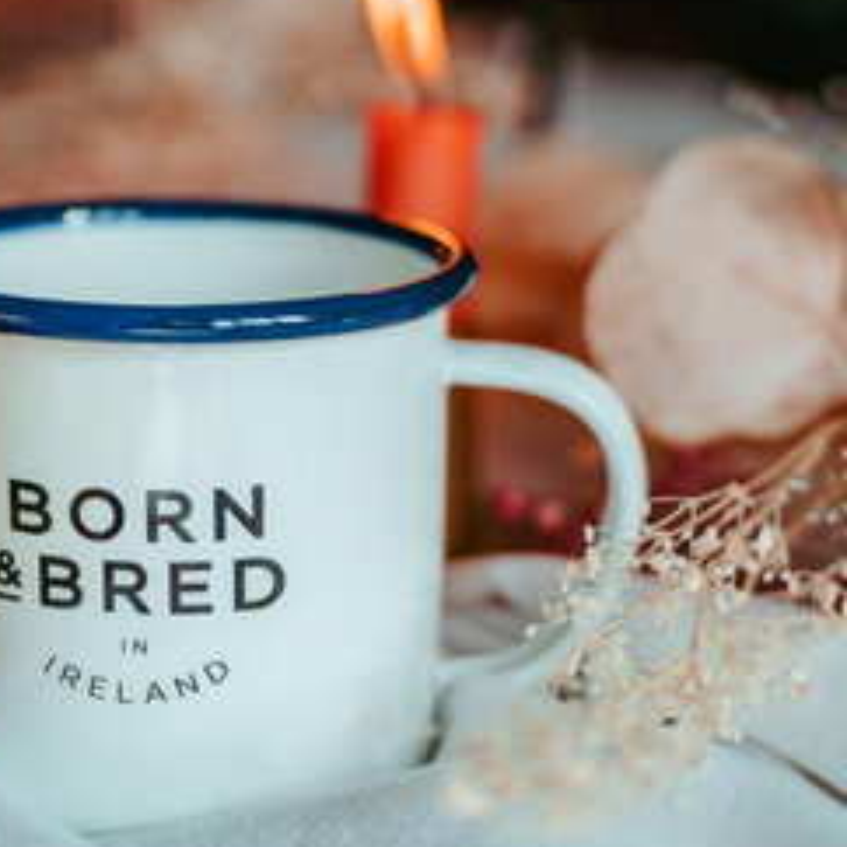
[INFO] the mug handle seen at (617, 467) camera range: 433 millimeters
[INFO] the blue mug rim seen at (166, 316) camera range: 399 millimeters
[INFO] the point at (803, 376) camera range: 463 millimeters
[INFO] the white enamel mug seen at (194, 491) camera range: 408 millimeters
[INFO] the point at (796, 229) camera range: 463 millimeters
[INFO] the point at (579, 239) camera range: 510 millimeters
